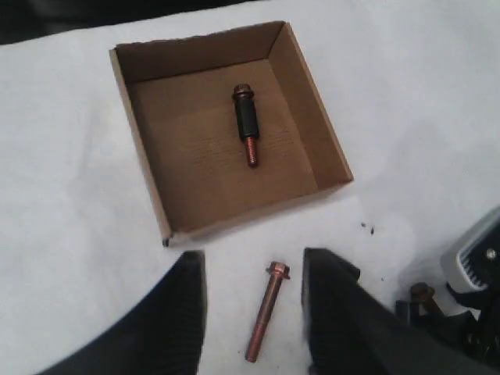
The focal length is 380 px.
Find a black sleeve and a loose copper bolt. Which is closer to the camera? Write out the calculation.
Black sleeve: at (246, 126), depth ≈ 33.4 cm
Loose copper bolt: at (266, 313), depth ≈ 29.5 cm
Compare the depths: 29.5 < 33.4
Closer to the camera: loose copper bolt
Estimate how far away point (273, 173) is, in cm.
34.2
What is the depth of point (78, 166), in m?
0.31
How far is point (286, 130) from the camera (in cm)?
35.7
